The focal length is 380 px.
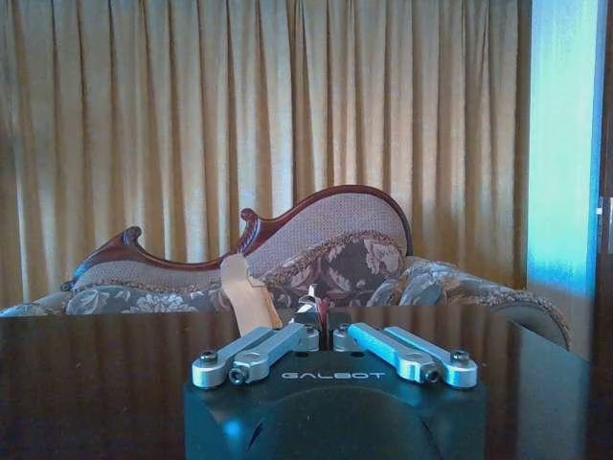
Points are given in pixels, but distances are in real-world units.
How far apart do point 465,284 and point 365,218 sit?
2.208 feet

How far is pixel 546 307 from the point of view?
3.382ft

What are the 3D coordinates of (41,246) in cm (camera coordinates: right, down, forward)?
(-161.4, 9.3, 229.6)

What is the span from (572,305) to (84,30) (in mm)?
3046

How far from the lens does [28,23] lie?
7.213 feet

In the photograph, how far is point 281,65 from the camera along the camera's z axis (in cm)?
230.6

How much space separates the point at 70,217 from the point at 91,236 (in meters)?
0.171

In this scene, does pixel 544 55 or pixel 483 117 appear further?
pixel 483 117

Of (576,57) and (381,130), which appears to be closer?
(576,57)

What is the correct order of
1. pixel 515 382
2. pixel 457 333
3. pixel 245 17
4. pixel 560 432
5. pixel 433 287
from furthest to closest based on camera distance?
pixel 245 17, pixel 433 287, pixel 457 333, pixel 515 382, pixel 560 432

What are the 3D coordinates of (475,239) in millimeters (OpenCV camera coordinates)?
(1159, 49, 2502)

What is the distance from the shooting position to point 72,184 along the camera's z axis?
2285 millimetres

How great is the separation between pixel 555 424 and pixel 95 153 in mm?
2540

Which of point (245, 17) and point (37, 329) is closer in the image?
point (37, 329)

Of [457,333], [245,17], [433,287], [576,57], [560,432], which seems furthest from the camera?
[245,17]

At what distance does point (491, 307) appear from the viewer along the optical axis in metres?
1.031

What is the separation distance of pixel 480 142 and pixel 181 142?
6.336 ft

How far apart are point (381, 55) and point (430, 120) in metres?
0.522

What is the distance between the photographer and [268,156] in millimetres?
2354

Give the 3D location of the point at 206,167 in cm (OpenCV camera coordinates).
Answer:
(-59.7, -40.2, 232.9)

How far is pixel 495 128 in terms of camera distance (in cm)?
246.3

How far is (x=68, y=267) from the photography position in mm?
2333

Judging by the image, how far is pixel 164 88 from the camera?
228.1cm
